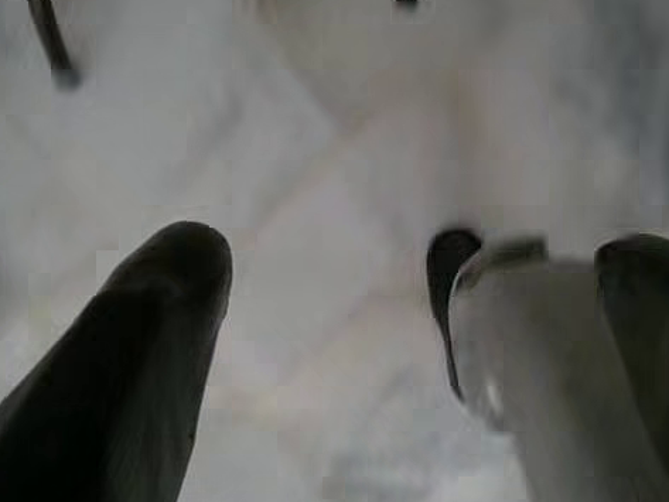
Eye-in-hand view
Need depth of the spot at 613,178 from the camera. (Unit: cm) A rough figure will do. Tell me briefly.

About 58 cm.

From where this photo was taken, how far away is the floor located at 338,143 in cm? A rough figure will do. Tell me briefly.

Its depth is about 62 cm.

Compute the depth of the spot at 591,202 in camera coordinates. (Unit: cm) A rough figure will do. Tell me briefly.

I'd say 59 cm.

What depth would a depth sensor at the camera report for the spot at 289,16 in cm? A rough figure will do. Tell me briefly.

Looks like 61 cm.

